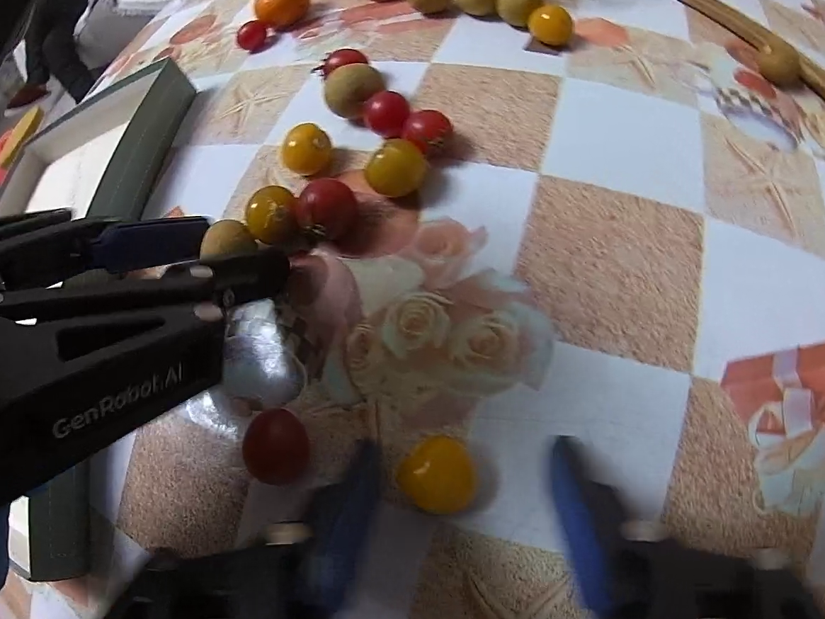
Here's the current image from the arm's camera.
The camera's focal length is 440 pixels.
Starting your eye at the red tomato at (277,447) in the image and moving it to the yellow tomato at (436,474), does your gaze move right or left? right
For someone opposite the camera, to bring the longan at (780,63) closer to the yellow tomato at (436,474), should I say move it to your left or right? right
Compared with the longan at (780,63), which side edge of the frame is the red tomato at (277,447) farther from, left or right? right
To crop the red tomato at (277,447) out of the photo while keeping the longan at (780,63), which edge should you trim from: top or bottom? bottom
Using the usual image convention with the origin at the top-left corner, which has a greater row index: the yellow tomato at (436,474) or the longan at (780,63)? the yellow tomato
